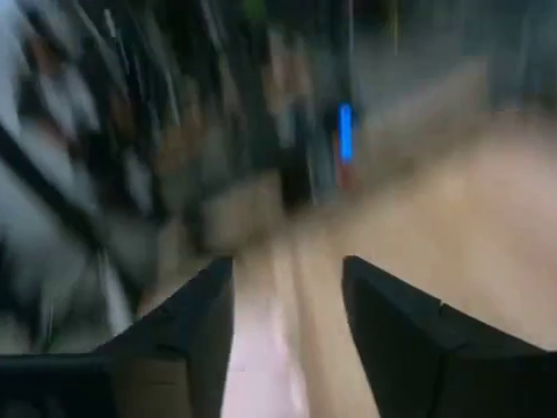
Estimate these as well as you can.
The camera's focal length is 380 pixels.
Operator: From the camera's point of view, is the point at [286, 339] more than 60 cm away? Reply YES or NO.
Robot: NO
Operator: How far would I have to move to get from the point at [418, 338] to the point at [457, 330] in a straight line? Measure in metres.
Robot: 0.007 m
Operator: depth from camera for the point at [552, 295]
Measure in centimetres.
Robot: 32.8 cm
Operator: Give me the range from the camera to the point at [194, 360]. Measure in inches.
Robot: 2.3 in
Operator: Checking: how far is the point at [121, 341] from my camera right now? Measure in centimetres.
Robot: 5.9 cm
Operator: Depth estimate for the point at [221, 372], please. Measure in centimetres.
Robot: 8.2 cm
